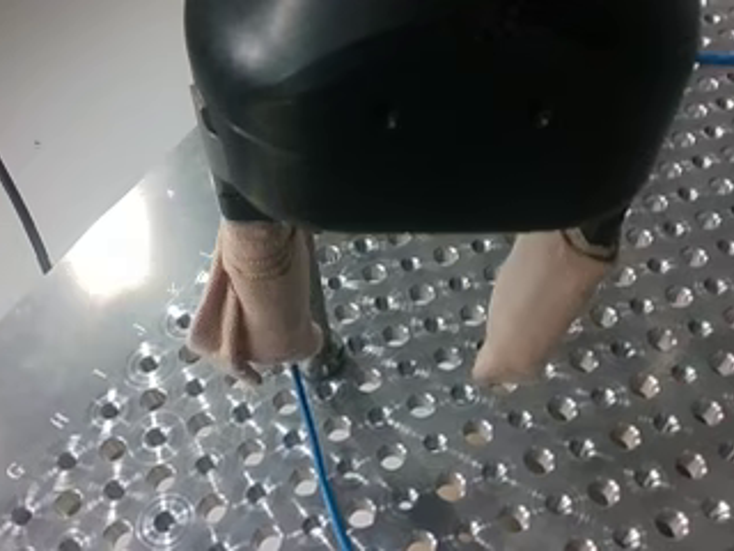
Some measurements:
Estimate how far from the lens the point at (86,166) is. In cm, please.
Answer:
118.8 cm.
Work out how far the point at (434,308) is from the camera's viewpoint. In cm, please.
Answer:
24.9 cm.
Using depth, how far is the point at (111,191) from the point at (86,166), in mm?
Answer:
81 mm.
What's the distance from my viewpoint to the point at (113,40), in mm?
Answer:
1371 mm.
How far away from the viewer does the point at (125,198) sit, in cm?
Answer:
29.1 cm.
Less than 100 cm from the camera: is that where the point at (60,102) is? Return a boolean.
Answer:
False
